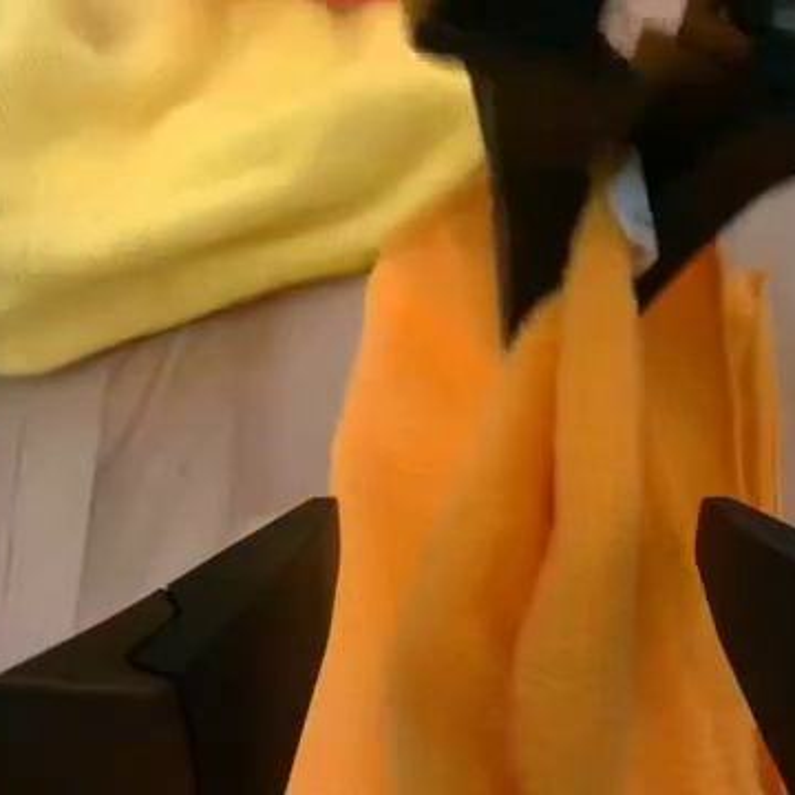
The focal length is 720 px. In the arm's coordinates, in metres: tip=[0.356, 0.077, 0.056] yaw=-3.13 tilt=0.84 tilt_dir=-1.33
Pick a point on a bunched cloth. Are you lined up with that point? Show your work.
Bunched cloth: at (557, 555)
Where the gripper would land if lowered vertically: (539, 532)
Offset right in the picture ≈ 0.003 m
Offset up in the picture ≈ -0.004 m
Picture right, in the arm's axes = (cos(yaw), sin(yaw)) = (cos(-3.13), sin(-3.13)) = (-1.000, -0.012)
Picture up, in the arm's axes = (-sin(yaw), cos(yaw)) = (0.012, -1.000)
Move = offset right · picture right + offset up · picture up = 0.003 · (-1.000, -0.012) + (-0.004) · (0.012, -1.000) = (-0.003, 0.004) m
Goal = tip + move = (0.356, 0.077) + (-0.003, 0.004) = (0.353, 0.081) m
Distance to move = √((-0.003)² + 0.004²) = 0.005 m
Lined up (within 0.02 m)? 0.005 < 0.02, so yes
